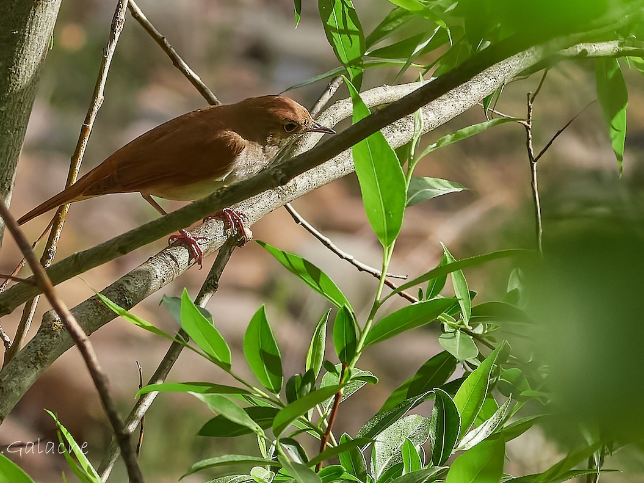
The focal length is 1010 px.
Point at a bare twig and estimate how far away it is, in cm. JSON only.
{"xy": [345, 254], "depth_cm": 45.8}
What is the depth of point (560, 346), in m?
0.183
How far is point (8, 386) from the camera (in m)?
0.341
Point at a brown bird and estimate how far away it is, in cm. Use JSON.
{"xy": [195, 157], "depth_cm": 51.0}
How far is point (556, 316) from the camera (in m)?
0.184
